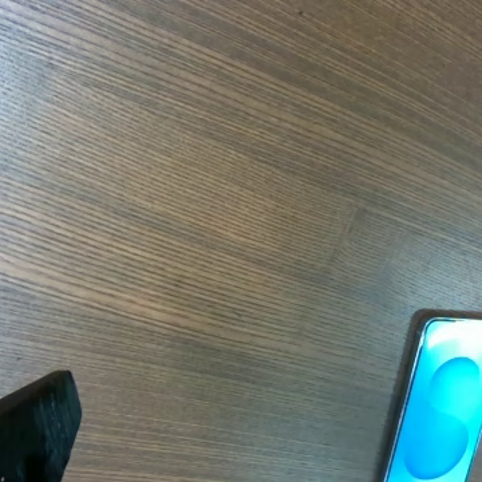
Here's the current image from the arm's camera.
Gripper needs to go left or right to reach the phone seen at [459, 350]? Right
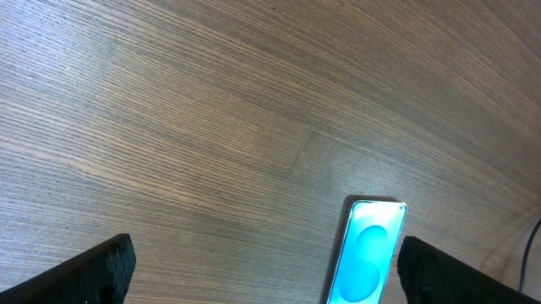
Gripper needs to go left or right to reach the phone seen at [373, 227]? Right
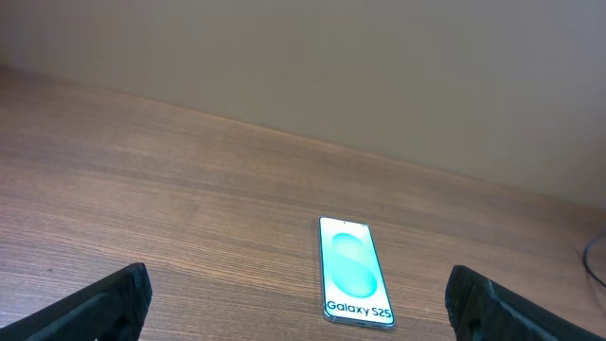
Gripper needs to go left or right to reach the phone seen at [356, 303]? Right
